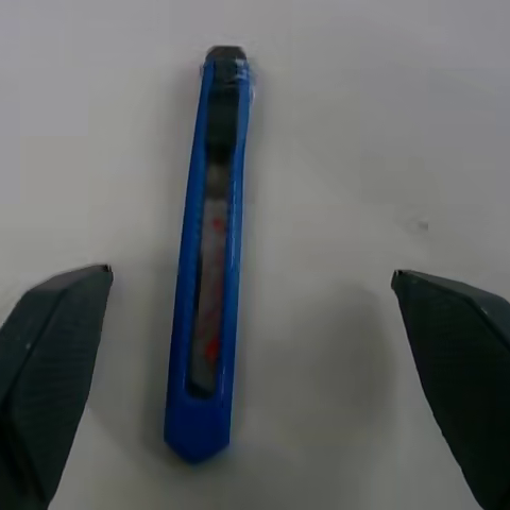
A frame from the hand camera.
the slim blue pen-shaped cutter width across - 0.6 in.
